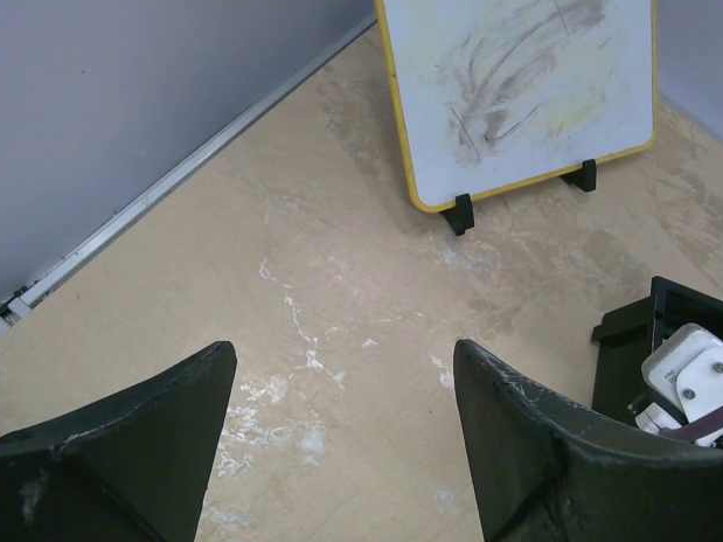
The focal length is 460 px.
[request] What's the camera's distance to the spot at 592,165? Give it in cm.
[reply] roughly 43.7 cm
[request] What's the camera depth reading for the spot at 404,84? Give it in cm.
[reply] roughly 36.7 cm
[request] how far past the spot at 141,464 is the spot at 614,102, depth-wise
Give it in cm.
[reply] roughly 36.2 cm
[request] Can you tell how far the spot at 367,336 is from the camera? Give it in cm.
[reply] roughly 38.0 cm
[request] From where this photo was taken, how far away is the spot at 661,199? Give it in cm.
[reply] roughly 48.3 cm
[request] How far is the spot at 367,336 located from the spot at 404,84? Give it in cm.
[reply] roughly 20.8 cm
